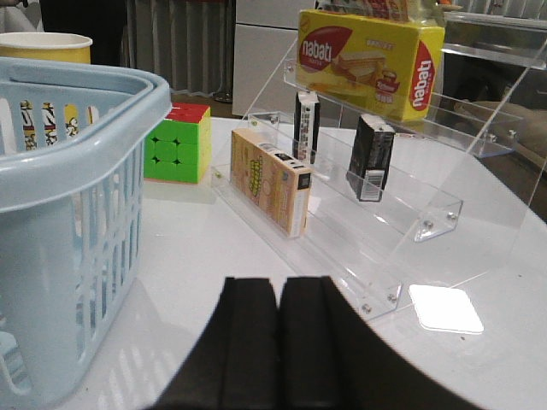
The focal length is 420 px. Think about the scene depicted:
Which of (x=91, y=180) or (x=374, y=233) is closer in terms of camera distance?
(x=91, y=180)

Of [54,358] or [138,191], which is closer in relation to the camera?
[54,358]

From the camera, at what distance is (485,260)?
47.9 cm

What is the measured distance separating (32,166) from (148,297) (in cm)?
23.0

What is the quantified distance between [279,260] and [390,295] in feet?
0.386

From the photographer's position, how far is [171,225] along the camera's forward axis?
1.633ft

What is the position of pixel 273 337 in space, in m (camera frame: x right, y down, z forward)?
(0.001, 0.029, 0.087)

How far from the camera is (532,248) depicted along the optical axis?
20.06 inches

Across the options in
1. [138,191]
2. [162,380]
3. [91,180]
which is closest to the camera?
[91,180]

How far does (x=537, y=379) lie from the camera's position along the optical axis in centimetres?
33.1

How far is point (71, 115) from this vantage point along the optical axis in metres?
0.373

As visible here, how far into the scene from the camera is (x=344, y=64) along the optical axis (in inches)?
18.91

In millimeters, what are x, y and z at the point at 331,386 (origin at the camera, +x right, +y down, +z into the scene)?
(11, 33, 74)

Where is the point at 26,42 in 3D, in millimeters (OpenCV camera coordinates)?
(-310, -193, 537)

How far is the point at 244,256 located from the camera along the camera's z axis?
451 millimetres

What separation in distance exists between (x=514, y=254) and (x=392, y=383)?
1.653 feet

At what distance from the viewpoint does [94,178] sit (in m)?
0.207

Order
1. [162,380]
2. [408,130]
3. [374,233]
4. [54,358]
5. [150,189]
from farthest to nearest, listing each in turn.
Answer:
[150,189], [374,233], [408,130], [162,380], [54,358]

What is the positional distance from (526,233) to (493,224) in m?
0.038

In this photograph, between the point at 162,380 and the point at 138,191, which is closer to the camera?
the point at 162,380

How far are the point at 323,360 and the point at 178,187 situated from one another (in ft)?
1.721

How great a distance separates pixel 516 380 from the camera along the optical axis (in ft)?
1.080

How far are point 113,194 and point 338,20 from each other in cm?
32.7
